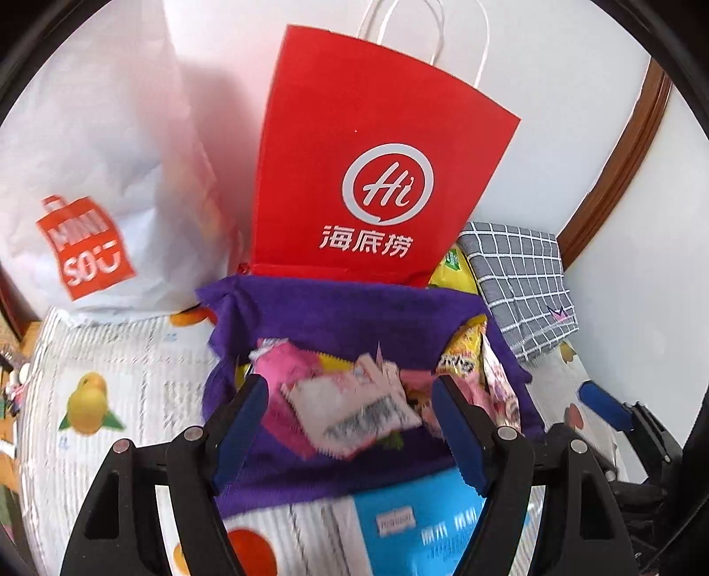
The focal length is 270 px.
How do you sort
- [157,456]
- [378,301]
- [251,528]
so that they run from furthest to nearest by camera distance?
[378,301]
[251,528]
[157,456]

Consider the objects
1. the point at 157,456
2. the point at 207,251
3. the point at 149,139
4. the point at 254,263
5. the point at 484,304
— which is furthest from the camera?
the point at 484,304

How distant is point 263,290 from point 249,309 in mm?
25

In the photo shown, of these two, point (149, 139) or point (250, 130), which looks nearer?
point (149, 139)

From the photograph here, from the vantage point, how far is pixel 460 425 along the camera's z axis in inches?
3.25

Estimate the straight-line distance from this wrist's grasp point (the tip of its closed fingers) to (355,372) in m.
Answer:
0.054

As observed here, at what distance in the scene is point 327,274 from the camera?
0.292 metres

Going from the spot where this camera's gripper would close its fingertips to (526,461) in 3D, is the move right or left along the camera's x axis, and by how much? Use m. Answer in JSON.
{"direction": "right", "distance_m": 0.051}

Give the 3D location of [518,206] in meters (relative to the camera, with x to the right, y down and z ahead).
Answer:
(0.323, -0.193, 0.418)

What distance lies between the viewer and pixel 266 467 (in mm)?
173

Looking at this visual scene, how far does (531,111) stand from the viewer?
0.261m

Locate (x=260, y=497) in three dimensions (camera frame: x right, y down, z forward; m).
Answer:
(-0.058, 0.126, 0.142)

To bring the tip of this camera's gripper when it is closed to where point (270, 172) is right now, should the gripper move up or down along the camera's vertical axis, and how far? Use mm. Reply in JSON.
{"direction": "up", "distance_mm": 140}

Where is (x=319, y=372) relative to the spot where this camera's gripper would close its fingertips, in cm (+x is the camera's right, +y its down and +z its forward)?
(-2.1, 1.3, 6.7)

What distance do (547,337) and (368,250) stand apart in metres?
0.340

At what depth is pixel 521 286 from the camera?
40.4cm

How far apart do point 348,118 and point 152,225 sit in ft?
0.534

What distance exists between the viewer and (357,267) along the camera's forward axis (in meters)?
0.295

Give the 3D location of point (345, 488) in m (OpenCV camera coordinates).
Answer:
(-0.002, 0.128, 0.163)

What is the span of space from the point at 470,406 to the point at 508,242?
431mm

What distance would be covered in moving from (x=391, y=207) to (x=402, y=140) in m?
0.067

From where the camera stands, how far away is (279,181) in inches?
7.74

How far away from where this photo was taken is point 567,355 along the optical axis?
409 millimetres

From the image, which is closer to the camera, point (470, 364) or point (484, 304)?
point (470, 364)

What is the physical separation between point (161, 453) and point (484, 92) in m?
0.445

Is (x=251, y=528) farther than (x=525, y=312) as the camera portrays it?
No

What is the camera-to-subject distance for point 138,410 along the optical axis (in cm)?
17.4
